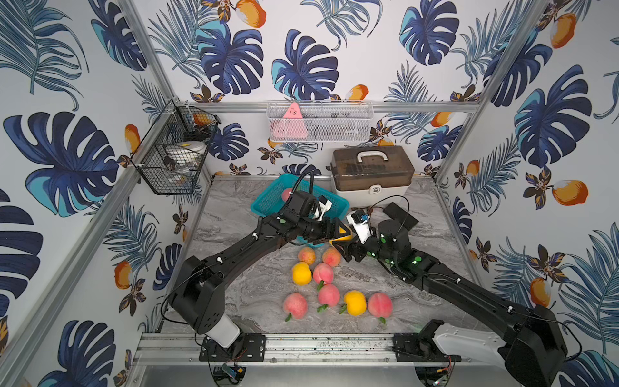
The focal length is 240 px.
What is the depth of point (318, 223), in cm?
71.8
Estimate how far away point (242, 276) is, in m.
0.914
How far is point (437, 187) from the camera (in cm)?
124.4
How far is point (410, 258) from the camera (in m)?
0.596
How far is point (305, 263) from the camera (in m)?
0.884
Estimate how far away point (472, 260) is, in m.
1.010
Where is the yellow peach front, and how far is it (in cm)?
(356, 302), 80.2 cm
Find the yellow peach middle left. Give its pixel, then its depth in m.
(302, 274), 0.858 m
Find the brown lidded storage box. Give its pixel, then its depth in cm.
(372, 176), 96.3 cm
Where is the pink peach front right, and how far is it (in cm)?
(380, 306), 78.0 cm
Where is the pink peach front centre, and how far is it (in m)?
(328, 294), 0.806 m
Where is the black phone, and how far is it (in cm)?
(393, 210), 109.0 cm
